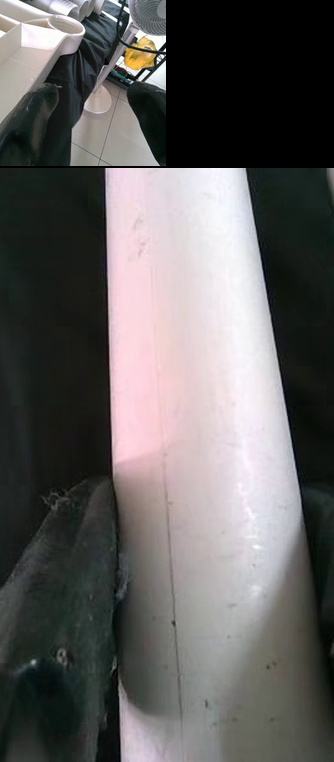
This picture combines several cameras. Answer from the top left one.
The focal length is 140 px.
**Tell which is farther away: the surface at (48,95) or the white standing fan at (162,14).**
The white standing fan at (162,14)

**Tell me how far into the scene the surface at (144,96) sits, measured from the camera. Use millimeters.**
~81 mm

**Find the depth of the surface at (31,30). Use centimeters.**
~16.8 cm

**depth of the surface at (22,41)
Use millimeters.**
~174 mm

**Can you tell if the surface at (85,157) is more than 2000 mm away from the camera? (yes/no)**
No

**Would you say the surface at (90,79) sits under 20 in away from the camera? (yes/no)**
Yes

